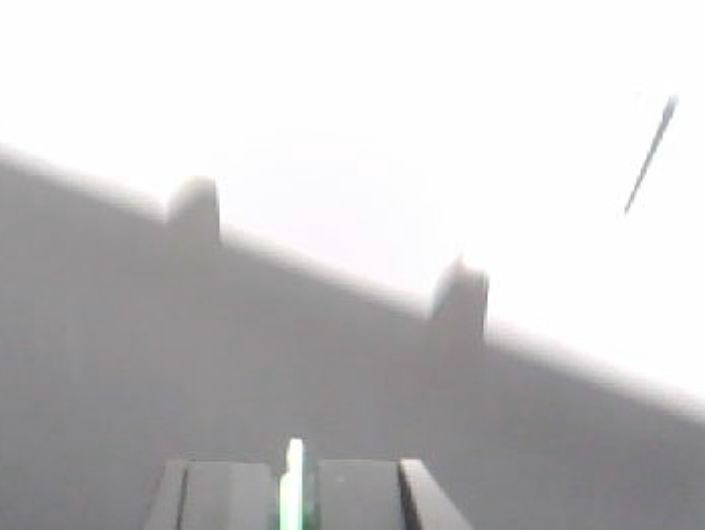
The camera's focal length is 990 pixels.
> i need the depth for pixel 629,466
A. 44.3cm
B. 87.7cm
A
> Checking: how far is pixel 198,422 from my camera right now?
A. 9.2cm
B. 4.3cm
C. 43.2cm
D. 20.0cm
C
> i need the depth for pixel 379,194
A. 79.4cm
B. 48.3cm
B
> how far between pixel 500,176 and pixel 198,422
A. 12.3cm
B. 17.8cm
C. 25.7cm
B
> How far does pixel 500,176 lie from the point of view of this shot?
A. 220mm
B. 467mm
B
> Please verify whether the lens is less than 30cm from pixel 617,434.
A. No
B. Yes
A
